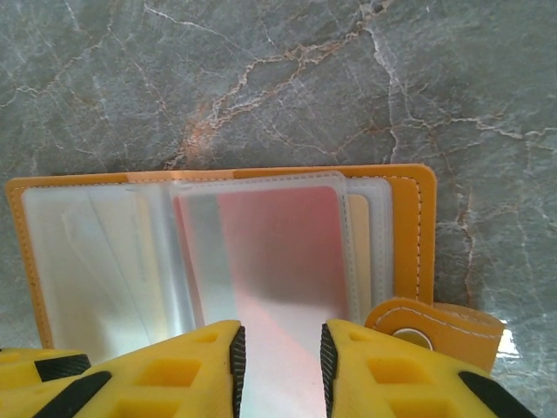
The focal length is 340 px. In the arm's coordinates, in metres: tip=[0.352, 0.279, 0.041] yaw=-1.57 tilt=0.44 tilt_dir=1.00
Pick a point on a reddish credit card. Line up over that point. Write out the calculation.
Reddish credit card: pixel (278, 244)
Spot straight below the gripper: (296, 314)
Gap right in the image ≈ -0.006 m
Gap up in the image ≈ 0.022 m
Image right, in the arm's axes = (cos(yaw), sin(yaw)) = (cos(-1.57), sin(-1.57)) = (0.001, -1.000)
Image up, in the arm's axes = (-sin(yaw), cos(yaw)) = (1.000, 0.001)
Move = gap right · image right + gap up · image up = -0.006 · (0.001, -1.000) + 0.022 · (1.000, 0.001) = (0.022, 0.006) m
Goal = tip + move = (0.352, 0.279) + (0.022, 0.006) = (0.374, 0.285) m
Distance to move = √(0.022² + 0.006²) = 0.023 m
Lined up before the move (within 0.02 m)? 0.023 ≥ 0.02, so no
